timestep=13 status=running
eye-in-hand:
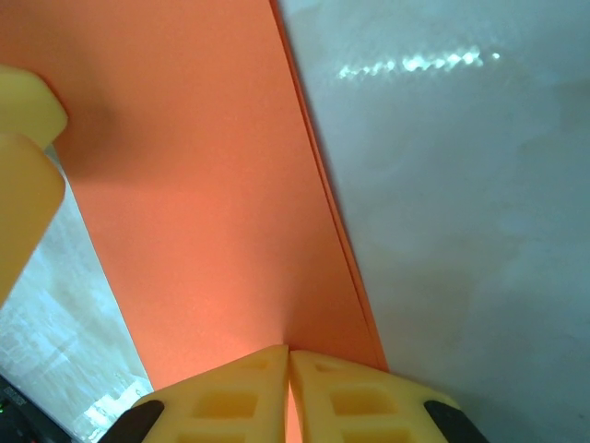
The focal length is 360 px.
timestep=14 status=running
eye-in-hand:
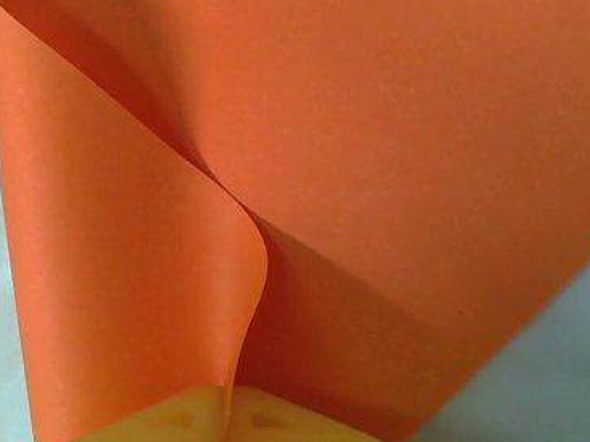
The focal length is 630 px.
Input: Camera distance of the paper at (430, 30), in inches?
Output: 3in
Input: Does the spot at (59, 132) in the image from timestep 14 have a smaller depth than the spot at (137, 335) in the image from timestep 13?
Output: Yes
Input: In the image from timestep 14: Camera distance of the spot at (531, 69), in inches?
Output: 3in
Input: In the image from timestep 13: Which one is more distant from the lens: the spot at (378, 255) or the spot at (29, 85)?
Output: The spot at (29, 85)
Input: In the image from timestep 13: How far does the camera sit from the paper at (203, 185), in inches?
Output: 3in
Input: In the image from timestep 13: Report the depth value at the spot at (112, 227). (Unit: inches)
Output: 4in
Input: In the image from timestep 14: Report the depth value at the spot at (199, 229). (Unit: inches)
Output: 4in
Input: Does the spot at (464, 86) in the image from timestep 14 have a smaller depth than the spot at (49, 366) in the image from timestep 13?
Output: Yes
